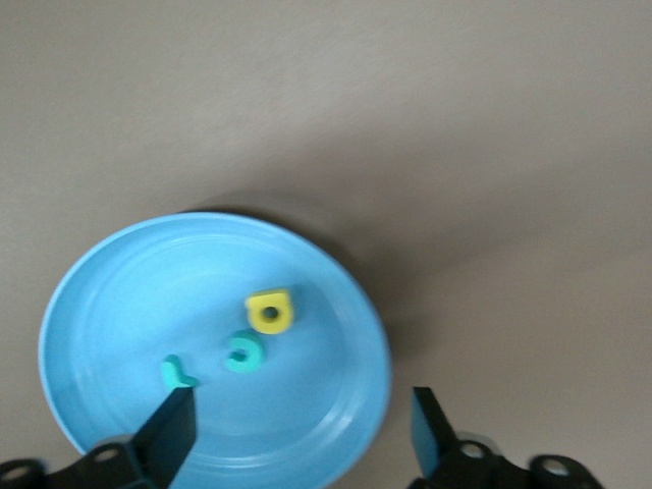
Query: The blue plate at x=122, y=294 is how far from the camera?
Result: 22.9 cm
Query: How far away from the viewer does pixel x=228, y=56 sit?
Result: 20.2 cm
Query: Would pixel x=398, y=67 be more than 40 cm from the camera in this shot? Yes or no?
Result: no
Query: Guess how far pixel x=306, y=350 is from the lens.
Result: 24.2 cm
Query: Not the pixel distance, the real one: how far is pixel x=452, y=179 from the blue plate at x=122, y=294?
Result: 20.1 cm
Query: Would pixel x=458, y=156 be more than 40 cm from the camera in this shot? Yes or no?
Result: no
